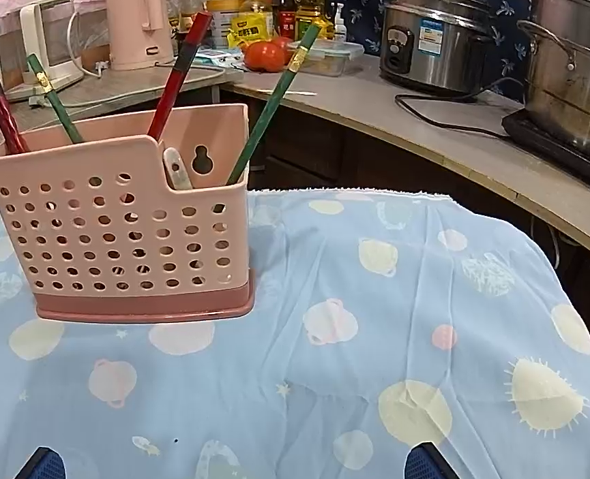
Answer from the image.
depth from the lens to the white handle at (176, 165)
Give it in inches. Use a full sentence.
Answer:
Judging by eye, the white handle at (176, 165) is 11.9 inches from the camera.
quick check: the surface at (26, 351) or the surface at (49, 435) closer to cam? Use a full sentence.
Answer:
In the comparison between the surface at (26, 351) and the surface at (49, 435), the closer to the camera is the surface at (49, 435).
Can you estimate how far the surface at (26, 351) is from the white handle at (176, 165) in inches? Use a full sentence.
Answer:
Going straight from the white handle at (176, 165) to the surface at (26, 351) covers 7.3 inches.
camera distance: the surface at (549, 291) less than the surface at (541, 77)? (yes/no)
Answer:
yes
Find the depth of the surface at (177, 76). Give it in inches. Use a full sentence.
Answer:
The camera sees the surface at (177, 76) at a depth of 9.1 inches.
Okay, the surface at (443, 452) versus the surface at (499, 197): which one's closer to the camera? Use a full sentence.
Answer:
Measured from the camera, the closer of the surface at (443, 452) and the surface at (499, 197) is the surface at (443, 452).
